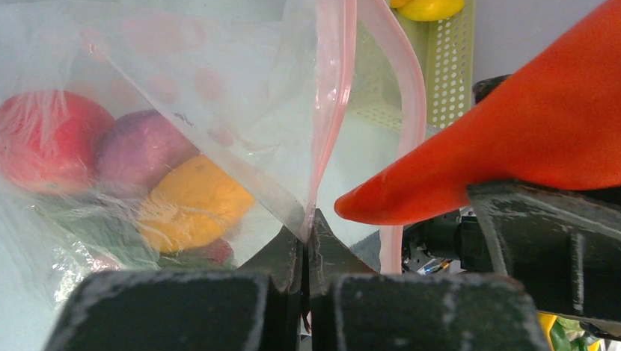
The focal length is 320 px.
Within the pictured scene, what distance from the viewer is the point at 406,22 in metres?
0.561

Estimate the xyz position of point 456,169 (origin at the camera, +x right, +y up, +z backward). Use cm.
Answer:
(4.5, 0.2, -9.9)

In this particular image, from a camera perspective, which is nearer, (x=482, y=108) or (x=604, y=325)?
(x=482, y=108)

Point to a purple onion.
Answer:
[138, 157]

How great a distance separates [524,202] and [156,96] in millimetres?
328

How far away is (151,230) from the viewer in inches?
11.38

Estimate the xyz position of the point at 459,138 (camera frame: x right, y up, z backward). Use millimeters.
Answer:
(46, 11, -98)

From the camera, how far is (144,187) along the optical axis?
0.291 m

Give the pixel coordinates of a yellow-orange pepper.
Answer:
(190, 202)

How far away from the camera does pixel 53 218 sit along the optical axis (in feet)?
0.898

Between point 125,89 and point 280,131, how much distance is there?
0.160m

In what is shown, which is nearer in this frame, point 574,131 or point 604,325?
point 574,131

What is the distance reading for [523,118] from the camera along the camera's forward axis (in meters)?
0.083

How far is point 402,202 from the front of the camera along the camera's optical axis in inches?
4.64

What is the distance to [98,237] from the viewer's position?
28.3 cm

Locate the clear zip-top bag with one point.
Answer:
(216,108)

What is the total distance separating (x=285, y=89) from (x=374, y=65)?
172 mm

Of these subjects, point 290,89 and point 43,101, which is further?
point 290,89

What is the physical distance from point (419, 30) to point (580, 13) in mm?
272

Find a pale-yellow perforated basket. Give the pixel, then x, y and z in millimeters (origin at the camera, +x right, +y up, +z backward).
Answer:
(448, 71), at (240, 182, -556)

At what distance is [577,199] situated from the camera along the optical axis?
86 millimetres
